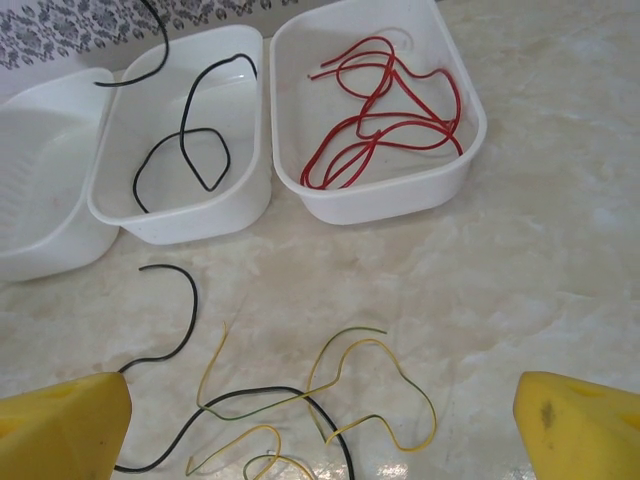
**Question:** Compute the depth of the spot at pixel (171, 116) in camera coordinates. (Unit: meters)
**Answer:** The depth is 0.47 meters.

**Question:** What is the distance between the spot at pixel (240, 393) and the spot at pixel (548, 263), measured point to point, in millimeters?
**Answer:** Looks like 249 millimeters.

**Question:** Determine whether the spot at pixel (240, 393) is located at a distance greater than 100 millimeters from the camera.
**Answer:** Yes.

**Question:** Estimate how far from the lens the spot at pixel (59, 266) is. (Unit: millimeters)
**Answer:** Roughly 371 millimeters.

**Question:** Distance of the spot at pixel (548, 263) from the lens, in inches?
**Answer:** The depth is 11 inches.

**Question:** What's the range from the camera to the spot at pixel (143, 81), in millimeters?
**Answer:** The depth is 442 millimeters.

